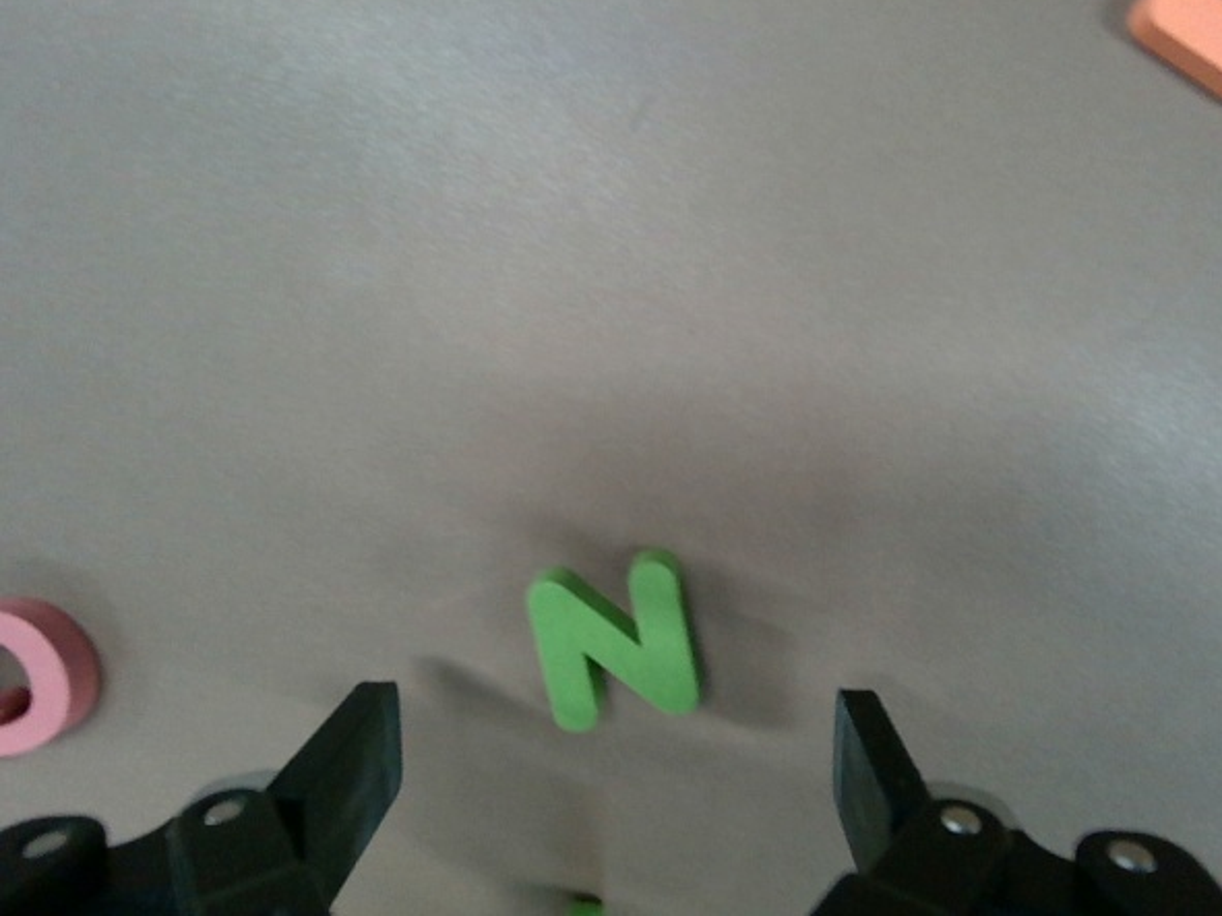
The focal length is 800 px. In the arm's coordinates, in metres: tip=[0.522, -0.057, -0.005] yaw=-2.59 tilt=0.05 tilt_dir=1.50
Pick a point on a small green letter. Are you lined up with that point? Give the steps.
Small green letter: at (586, 635)
Spot straight below the gripper: (618, 728)
Error right in the picture ≈ -0.005 m
Error up in the picture ≈ 0.023 m
Picture right, in the arm's axes = (cos(yaw), sin(yaw)) = (cos(-2.59), sin(-2.59)) = (-0.852, -0.524)
Picture up, in the arm's axes = (-sin(yaw), cos(yaw)) = (0.524, -0.852)
Move = error right × picture right + error up × picture up = -0.005 × (-0.852, -0.524) + 0.023 × (0.524, -0.852) = (0.016, -0.017) m
Target = tip + move = (0.522, -0.057) + (0.016, -0.017) = (0.538, -0.074) m
Distance to move = √(0.016² + (-0.017)²) = 0.023 m
Lined up (within 0.02 m)? 0.023 ≥ 0.02, so no
